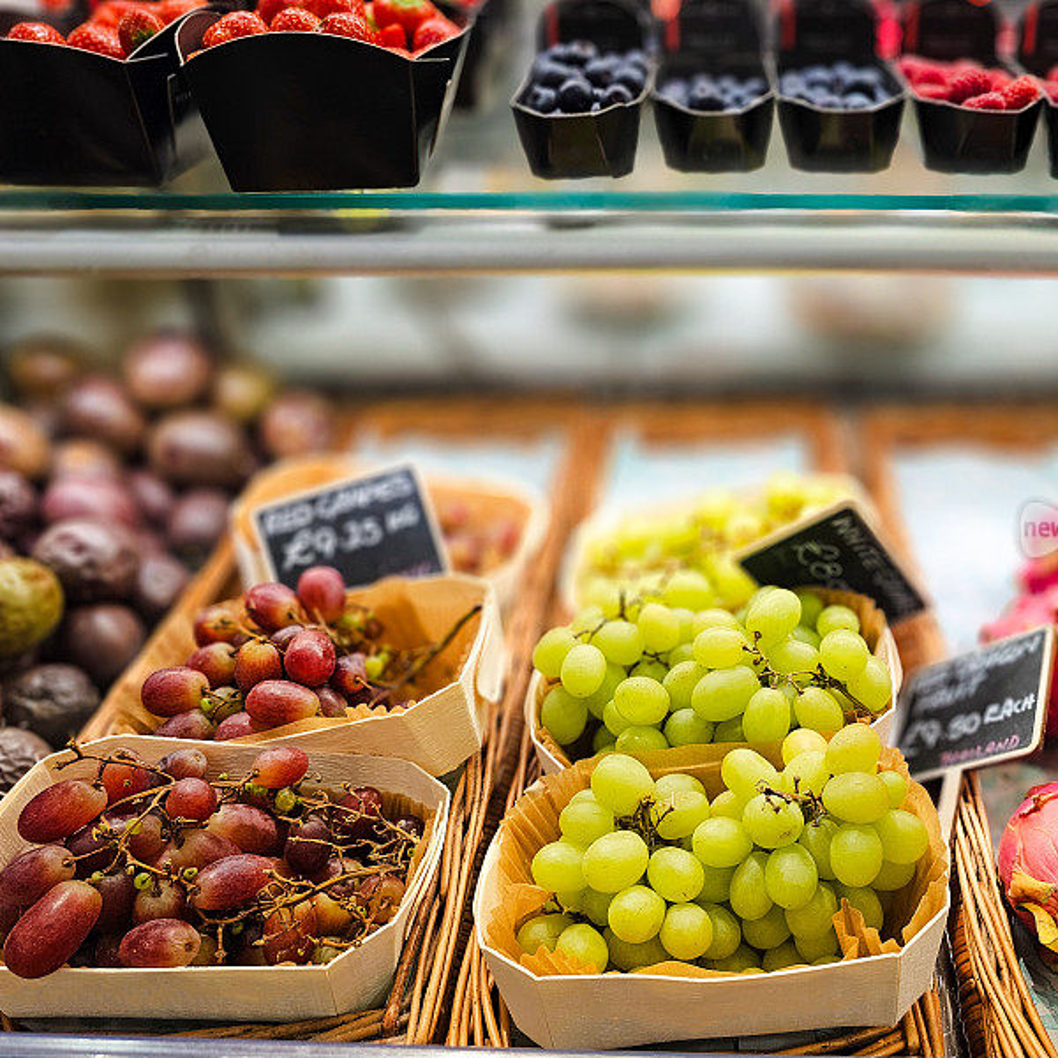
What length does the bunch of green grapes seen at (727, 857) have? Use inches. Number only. 7.0
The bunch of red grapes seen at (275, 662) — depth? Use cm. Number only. 73.6
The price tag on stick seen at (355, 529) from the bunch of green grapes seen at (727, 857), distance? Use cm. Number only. 35.7
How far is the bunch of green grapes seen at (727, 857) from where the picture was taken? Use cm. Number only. 63.4
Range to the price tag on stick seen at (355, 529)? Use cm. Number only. 87.9
